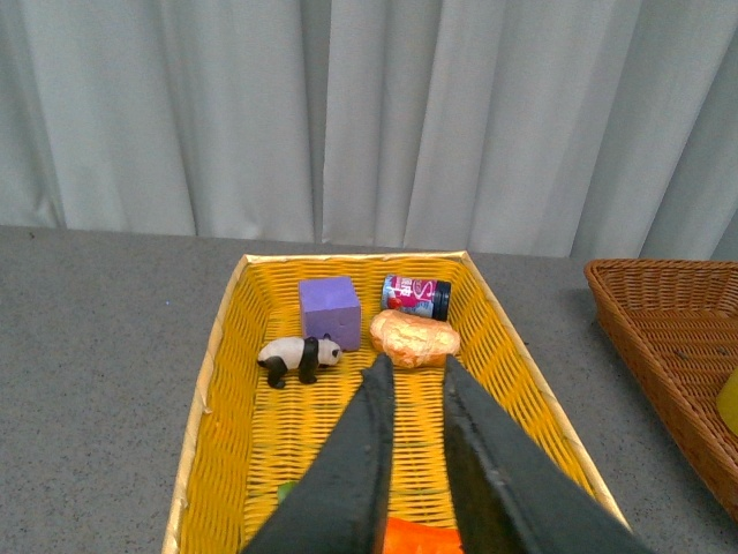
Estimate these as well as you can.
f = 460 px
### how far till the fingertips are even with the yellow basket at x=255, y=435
203 millimeters

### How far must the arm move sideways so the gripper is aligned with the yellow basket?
Left by 109 millimeters

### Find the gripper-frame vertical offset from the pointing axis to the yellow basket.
Down by 248 millimeters

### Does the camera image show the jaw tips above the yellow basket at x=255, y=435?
Yes

